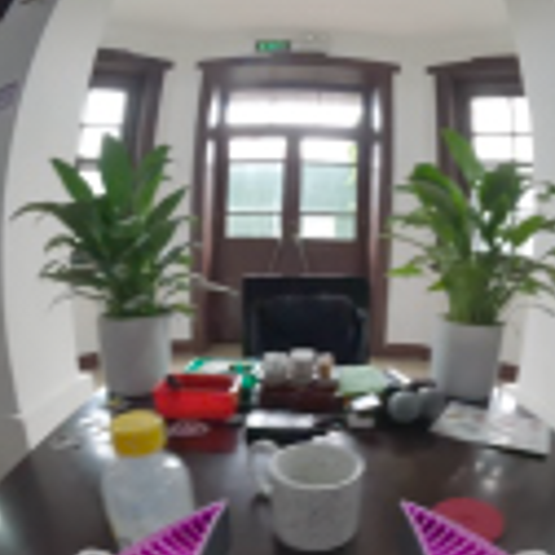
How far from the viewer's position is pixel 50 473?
41.1 centimetres

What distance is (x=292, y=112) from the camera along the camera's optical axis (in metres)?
3.72

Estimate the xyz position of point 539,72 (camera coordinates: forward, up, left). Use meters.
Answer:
(1.199, 0.992, -1.086)

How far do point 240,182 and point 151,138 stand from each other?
1.01 meters

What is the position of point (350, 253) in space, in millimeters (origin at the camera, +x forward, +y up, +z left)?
(3822, 257, -718)

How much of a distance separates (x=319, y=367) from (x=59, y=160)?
2.224ft

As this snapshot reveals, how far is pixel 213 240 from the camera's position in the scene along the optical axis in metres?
3.87

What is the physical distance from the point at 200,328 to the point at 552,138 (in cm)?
326.9

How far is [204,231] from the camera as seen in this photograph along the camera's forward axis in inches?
146.06

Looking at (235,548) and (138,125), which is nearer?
(235,548)

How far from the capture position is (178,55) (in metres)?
3.37

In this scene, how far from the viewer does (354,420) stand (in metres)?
0.57

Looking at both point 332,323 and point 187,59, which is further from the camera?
point 187,59

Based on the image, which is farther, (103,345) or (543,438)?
(103,345)

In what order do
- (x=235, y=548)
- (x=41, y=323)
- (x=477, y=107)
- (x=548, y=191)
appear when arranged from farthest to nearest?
1. (x=477, y=107)
2. (x=41, y=323)
3. (x=548, y=191)
4. (x=235, y=548)

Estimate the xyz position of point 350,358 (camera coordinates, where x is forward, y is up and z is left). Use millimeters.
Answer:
(1126, -241, -218)

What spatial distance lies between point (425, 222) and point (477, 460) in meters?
0.59

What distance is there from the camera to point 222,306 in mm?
3858

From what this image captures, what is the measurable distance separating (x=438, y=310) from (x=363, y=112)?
2.15 meters

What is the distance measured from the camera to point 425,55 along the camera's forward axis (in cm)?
323.8

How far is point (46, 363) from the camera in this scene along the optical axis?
4.465ft

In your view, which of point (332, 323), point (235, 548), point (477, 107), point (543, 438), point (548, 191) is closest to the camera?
point (235, 548)

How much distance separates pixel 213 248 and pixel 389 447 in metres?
3.50
